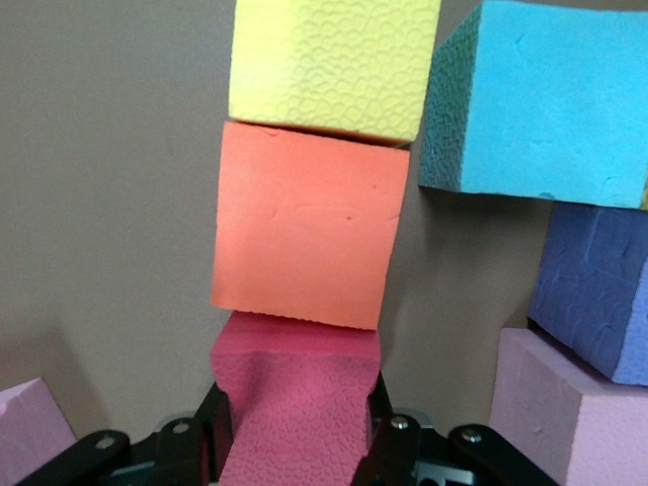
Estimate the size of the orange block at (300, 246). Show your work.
Physical span ≈ 5.7 cm
Opposite edges: (290, 315), (317, 135)
Span in the image = √((317 - 290)² + (315 - 135)²) = 182 px
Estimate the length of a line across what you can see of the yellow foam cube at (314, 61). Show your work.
Physical span ≈ 5.6 cm
Opposite edges: (232, 54), (428, 72)
Span in the image = √((428 - 232)² + (72 - 54)²) = 197 px
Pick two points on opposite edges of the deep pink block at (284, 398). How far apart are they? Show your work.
Physical span ≈ 4.5 cm
Opposite edges: (229, 398), (366, 398)
Span in the image = 366 - 229 = 137 px
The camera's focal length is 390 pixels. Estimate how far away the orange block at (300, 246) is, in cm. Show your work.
Depth = focal length × physical span / span in the image = 390 × 5.7 / 182 = 12.2 cm
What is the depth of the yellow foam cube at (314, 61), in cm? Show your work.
Depth = focal length × physical span / span in the image = 390 × 5.6 / 197 = 11.1 cm
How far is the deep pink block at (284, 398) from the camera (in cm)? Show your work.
Depth = focal length × physical span / span in the image = 390 × 4.5 / 137 = 12.8 cm
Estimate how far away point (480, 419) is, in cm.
21.0
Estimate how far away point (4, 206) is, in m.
0.19
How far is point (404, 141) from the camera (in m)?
0.12
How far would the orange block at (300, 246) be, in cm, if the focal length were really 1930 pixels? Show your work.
Depth = focal length × physical span / span in the image = 1930 × 5.7 / 182 = 60.4 cm
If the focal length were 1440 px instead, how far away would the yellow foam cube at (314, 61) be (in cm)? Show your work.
Depth = focal length × physical span / span in the image = 1440 × 5.6 / 197 = 40.9 cm
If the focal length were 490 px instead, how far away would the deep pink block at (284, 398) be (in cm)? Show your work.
Depth = focal length × physical span / span in the image = 490 × 4.5 / 137 = 16.1 cm
